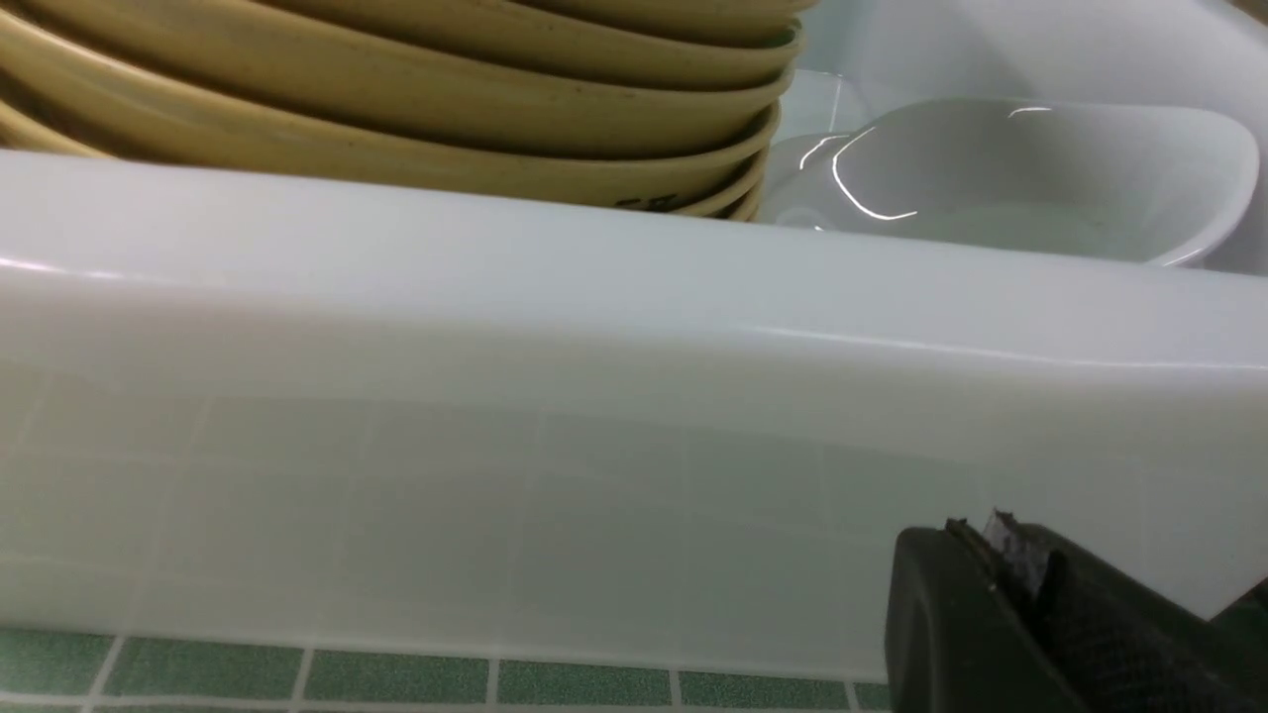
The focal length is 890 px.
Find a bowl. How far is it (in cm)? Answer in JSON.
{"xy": [297, 62], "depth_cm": 14.5}
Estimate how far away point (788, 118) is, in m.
0.53
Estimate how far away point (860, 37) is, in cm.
55.9
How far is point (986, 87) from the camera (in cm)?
39.4
